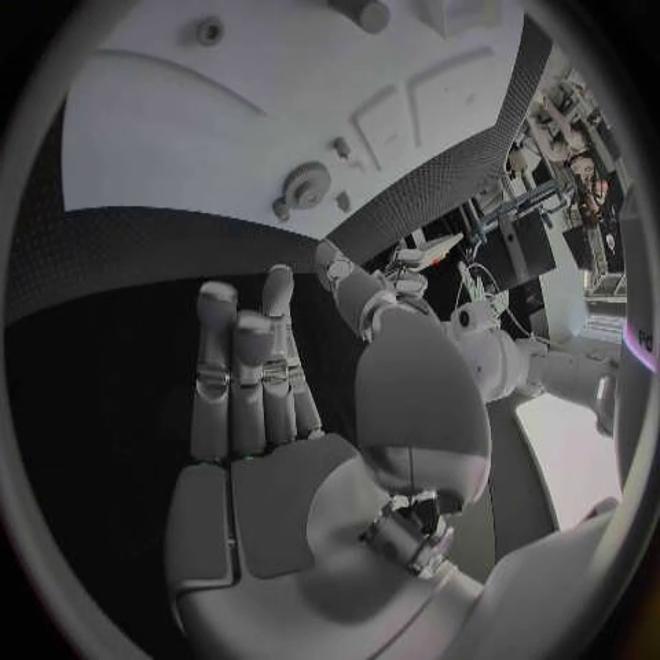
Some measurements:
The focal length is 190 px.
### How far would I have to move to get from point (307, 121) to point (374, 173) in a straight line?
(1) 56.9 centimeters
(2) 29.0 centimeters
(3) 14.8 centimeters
3

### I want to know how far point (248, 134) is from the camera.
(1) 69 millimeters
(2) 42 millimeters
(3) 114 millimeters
3

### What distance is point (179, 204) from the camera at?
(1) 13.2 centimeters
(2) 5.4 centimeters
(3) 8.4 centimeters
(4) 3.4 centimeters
1

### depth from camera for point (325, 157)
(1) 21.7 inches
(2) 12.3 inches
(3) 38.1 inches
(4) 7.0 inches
4

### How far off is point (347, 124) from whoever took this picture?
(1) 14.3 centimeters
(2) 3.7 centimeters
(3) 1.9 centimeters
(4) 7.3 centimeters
1

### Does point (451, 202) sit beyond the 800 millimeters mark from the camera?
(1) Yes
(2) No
2

